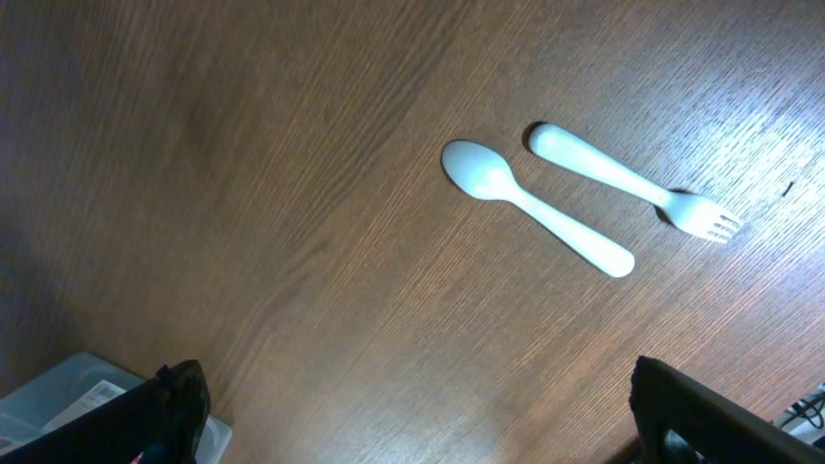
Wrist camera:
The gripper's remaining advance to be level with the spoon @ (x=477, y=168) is 20.3 centimeters.
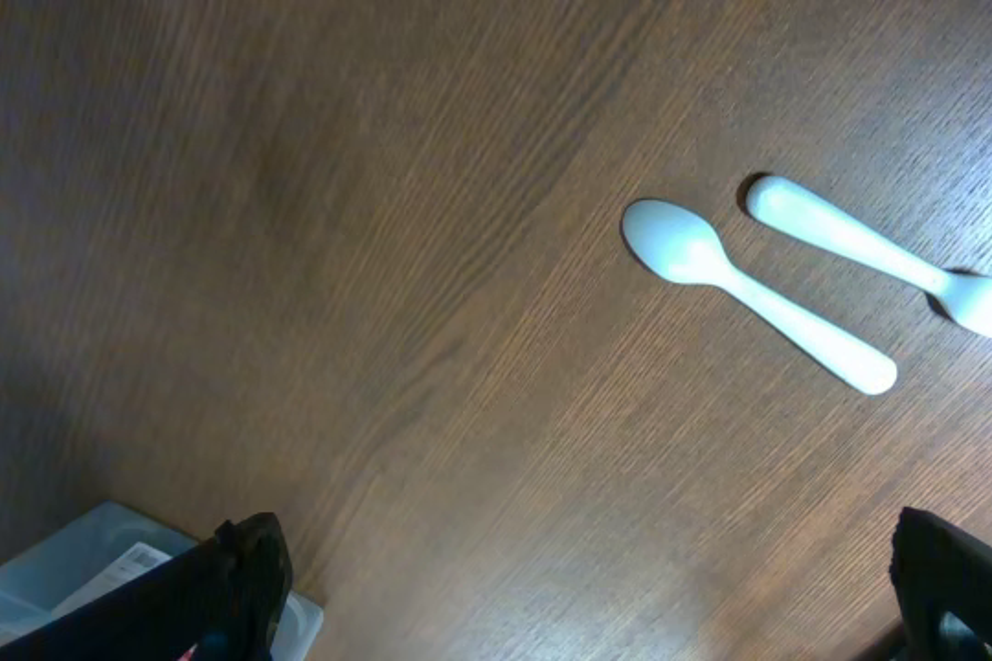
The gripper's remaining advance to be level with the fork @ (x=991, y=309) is 18.6 centimeters.
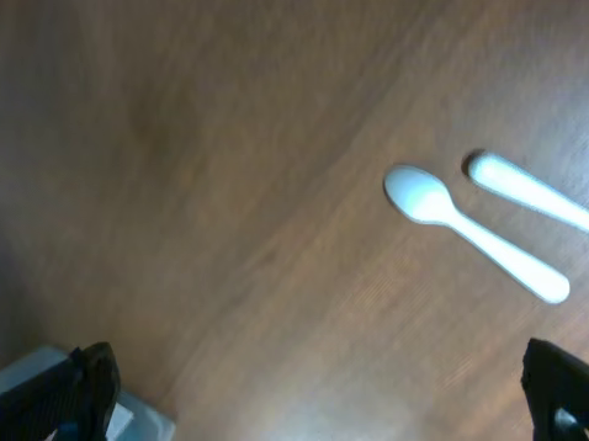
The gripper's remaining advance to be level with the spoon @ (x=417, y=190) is 19.8 centimeters.
